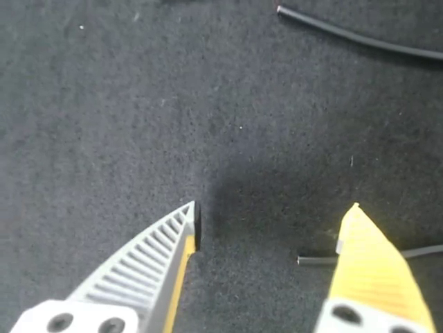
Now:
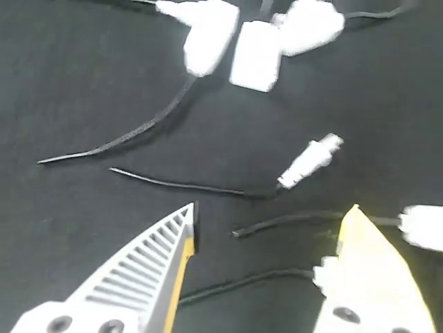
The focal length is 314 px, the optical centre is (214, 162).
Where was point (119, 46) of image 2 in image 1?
out of view
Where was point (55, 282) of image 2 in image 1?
[172, 194]
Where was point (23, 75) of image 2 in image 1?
out of view
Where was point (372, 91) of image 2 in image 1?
out of view
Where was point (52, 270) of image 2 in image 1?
[168, 176]
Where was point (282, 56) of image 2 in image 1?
out of view
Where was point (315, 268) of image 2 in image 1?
out of view
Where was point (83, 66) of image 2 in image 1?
out of view
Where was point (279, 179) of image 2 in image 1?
out of view
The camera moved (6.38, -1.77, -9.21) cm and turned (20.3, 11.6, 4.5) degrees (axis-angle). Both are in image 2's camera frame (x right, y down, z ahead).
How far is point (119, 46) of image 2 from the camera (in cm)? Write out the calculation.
Same point in image 1: out of view, so can't triangulate
Estimated depth ≈ 24.8 cm
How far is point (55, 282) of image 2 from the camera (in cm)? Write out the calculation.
Same point in image 1: (172, 194)
Lens distortion: small
Without the rotation = (172, 194) rotated by (-20.3, -11.6, -4.5) degrees = (103, 328)
Disparity in x = 103 - 55 = 48 px
Pixels from centre = 103 - 214 = -111 px
Depth = (focal length × move right - pixels from centre × move ahead) / disparity = (314 × 6.38 - (-111) × (-9.21)) / 48 = (2003.32 - 1022.31) / 48 = 981.01 / 48 = 20.4 cm
